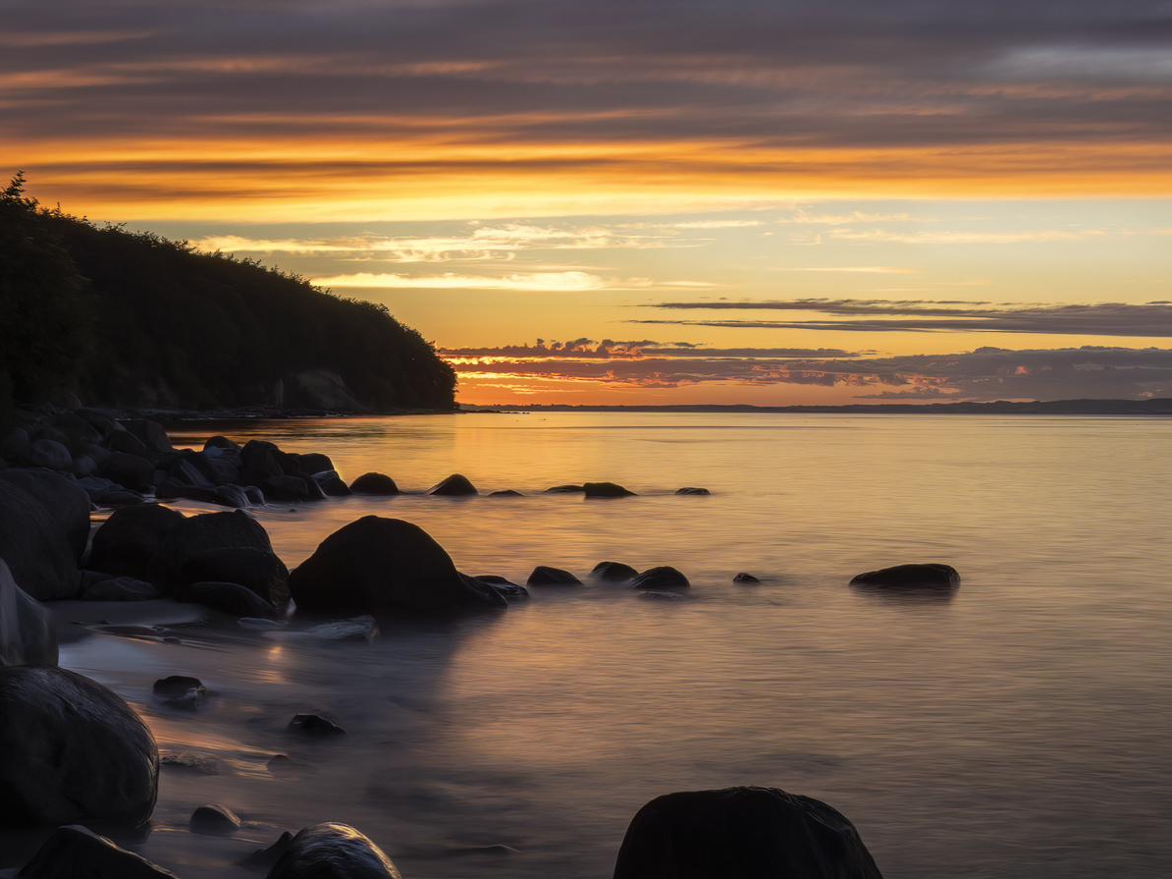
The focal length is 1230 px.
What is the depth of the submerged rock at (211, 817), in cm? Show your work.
Edges: (189, 817), (242, 823)
True span ≈ 26.9 cm
Span in pixels = √((242 - 189)² + (823 - 817)²) = 53 px
Distance from the camera = focal length × true span / span in pixels = 1230 × 26.9 / 53 = 624.3 cm
